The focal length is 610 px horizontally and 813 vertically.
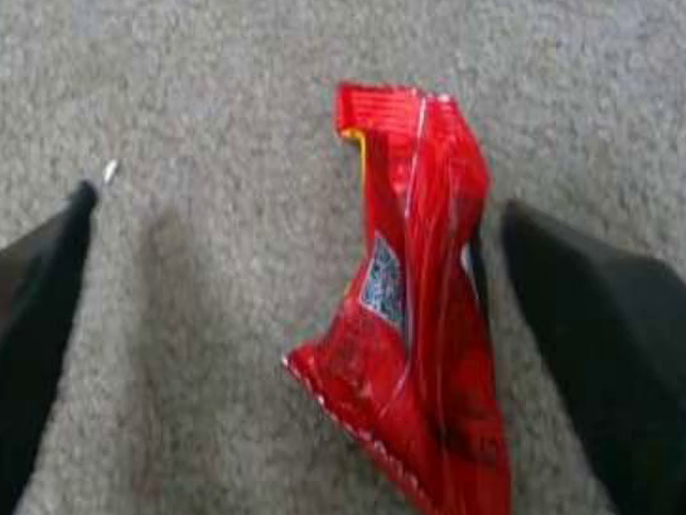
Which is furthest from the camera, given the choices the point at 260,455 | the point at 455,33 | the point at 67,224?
the point at 455,33

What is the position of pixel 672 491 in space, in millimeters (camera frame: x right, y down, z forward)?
(43, 23, 88)

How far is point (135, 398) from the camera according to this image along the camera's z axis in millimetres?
138

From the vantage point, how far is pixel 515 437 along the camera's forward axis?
0.141m

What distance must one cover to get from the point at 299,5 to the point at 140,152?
0.169ft

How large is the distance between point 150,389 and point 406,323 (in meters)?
0.060

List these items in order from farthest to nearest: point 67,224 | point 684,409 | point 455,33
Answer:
point 455,33 > point 67,224 > point 684,409

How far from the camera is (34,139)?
15.1 cm

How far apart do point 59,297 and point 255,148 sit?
0.211 feet

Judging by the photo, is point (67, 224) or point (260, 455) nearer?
point (67, 224)

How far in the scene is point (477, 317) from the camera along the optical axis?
0.135 m

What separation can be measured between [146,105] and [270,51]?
0.112 ft

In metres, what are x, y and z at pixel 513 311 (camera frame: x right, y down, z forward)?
(0.038, 0.009, 0.146)

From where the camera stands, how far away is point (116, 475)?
0.134 metres

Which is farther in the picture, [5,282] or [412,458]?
[412,458]

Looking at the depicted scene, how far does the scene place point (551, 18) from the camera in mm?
165

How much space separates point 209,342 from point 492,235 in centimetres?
6.9

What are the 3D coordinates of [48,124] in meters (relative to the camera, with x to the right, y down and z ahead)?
(-0.078, -0.027, 0.153)

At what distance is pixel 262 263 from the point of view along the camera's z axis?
147 millimetres

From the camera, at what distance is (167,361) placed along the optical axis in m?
0.140

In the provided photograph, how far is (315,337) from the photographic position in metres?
0.144

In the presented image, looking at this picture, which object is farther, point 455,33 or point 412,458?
point 455,33

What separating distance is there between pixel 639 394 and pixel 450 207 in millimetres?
48
